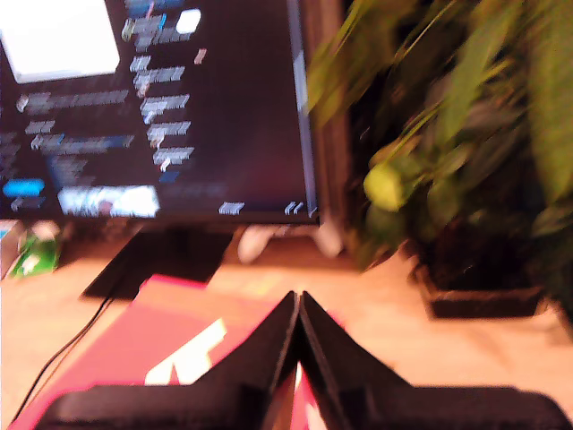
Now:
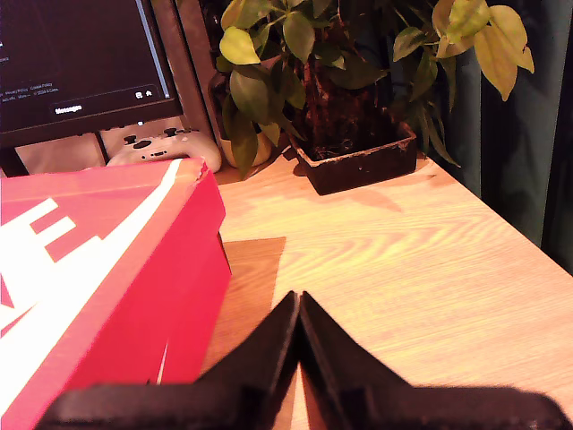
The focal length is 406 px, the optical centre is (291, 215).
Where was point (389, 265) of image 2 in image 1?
out of view
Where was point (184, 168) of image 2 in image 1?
hidden
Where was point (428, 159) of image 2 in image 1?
[549, 305]
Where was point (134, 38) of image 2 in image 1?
[295, 167]
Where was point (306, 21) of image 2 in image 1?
[452, 192]
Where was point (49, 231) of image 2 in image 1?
hidden
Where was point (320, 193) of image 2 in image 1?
[431, 319]
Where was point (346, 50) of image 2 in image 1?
[485, 206]
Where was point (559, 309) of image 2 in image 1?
out of view
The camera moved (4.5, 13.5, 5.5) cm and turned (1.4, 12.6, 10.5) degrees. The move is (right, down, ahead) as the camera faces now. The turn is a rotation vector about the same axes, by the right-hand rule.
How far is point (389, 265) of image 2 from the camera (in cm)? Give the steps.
Same point in image 1: out of view, so can't triangulate
Depth ≈ 33.2 cm
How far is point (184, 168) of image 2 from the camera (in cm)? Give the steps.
Same point in image 1: hidden, so can't triangulate
Depth ≈ 28.8 cm
